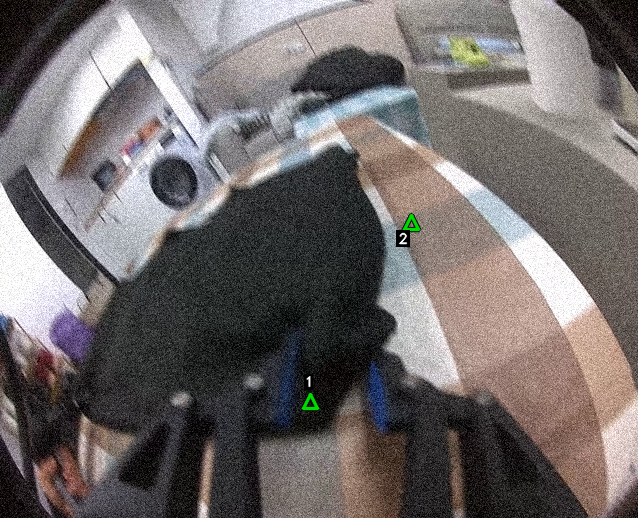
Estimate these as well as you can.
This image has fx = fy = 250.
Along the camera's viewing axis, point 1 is 0.11 metres out.
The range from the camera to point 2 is 0.18 metres.
